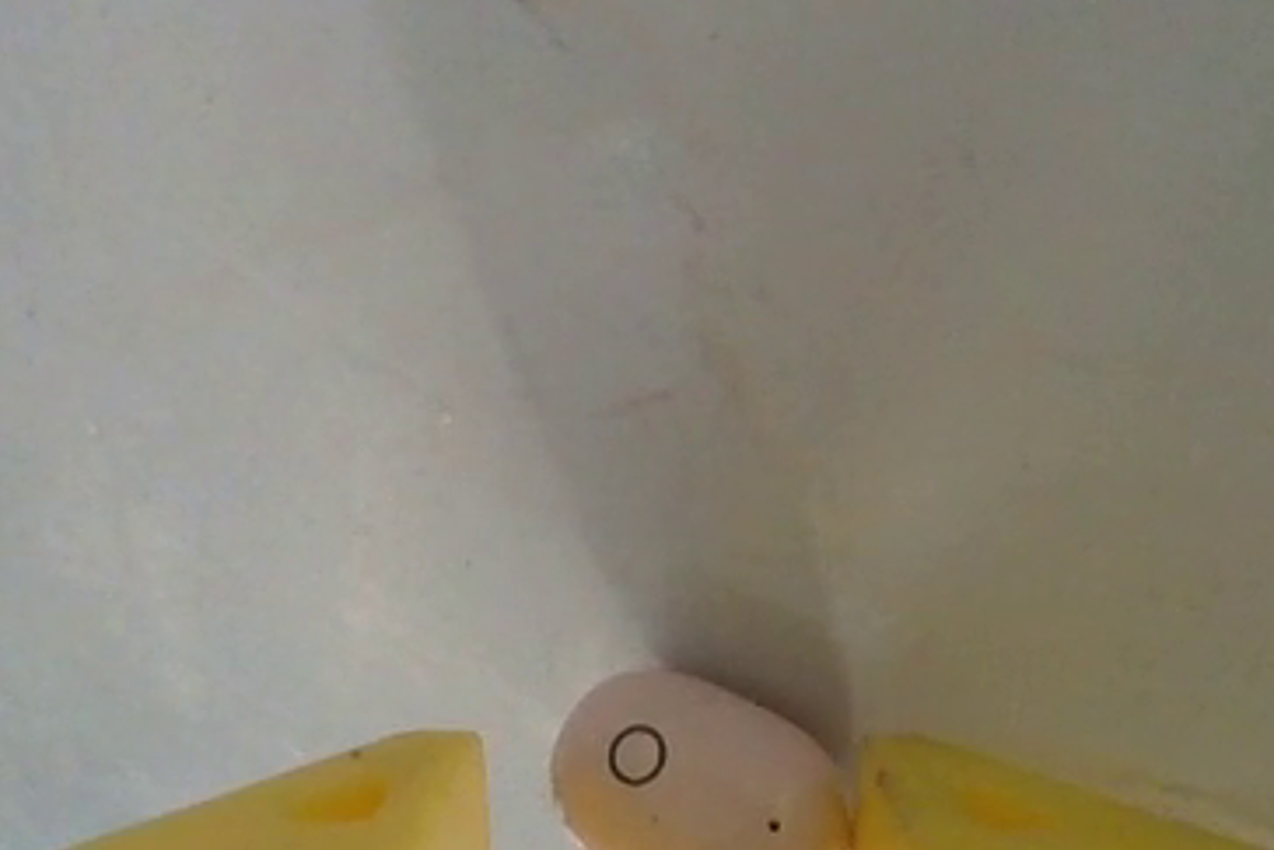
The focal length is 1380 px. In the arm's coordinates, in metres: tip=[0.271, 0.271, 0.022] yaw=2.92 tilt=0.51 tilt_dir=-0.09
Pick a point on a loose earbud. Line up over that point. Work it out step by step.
Loose earbud: at (687, 795)
Where the gripper would land: (671, 795)
Gap right in the picture: about 0.002 m
Gap up in the picture: about 0.001 m
Picture right, in the arm's axes = (cos(yaw), sin(yaw)) = (cos(2.92), sin(2.92)) = (-0.976, 0.220)
Picture up, in the arm's axes = (-sin(yaw), cos(yaw)) = (-0.220, -0.976)
Move = gap right * picture right + gap up * picture up = 0.002 * (-0.976, 0.220) + 0.001 * (-0.220, -0.976) = (-0.002, -0.001) m
Target = tip + move = (0.271, 0.271) + (-0.002, -0.001) = (0.269, 0.270) m
Distance to move = sqrt((-0.002)^2 + (-0.001)^2) = 0.002 m
Lined up before the move (within 0.02 m)? 0.002 < 0.02, so yes
